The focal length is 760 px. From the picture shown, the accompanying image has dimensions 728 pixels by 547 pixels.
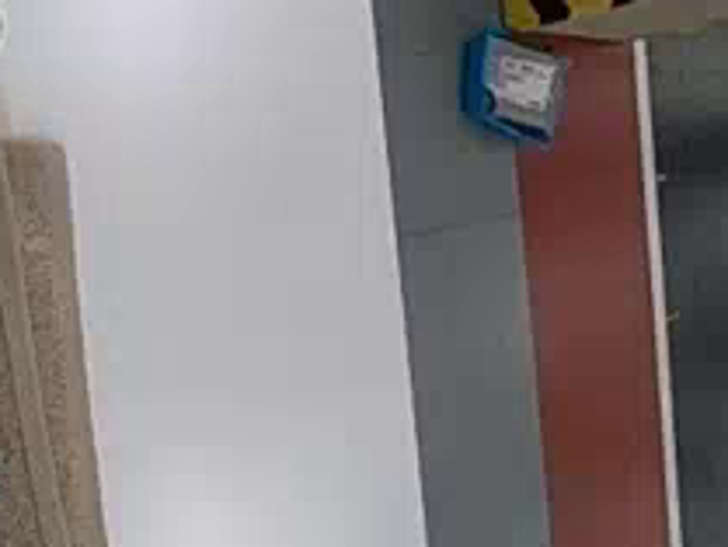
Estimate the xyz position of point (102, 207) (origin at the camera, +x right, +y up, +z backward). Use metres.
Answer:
(-0.103, 0.026, -0.288)

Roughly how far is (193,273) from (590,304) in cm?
220.7

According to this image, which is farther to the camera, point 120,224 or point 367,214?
point 367,214

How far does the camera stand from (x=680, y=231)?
2960 mm

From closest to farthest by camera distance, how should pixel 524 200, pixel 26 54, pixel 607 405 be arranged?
pixel 26 54 < pixel 524 200 < pixel 607 405

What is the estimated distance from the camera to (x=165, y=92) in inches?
12.09

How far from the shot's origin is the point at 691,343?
3.036 metres

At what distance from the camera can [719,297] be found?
10.820 feet

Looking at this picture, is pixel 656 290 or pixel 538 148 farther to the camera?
pixel 656 290

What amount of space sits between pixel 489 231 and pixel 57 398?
1743mm

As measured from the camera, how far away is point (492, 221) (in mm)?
1963

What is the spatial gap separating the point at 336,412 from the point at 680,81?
2978 mm

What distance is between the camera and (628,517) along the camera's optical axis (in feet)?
8.528

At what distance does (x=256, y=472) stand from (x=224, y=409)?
0.115 ft

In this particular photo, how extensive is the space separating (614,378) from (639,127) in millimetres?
869

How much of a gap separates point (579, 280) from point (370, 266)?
6.709 feet

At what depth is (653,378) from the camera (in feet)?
9.049

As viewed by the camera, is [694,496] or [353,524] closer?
[353,524]

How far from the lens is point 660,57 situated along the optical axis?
2809mm

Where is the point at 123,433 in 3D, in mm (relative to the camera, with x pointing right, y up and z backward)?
(-96, -64, -296)

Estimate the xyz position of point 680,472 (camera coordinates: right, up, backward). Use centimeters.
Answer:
(118.7, -74.7, -296.3)

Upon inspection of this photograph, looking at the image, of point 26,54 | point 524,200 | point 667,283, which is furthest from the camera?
point 667,283

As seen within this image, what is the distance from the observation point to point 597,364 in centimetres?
241.3
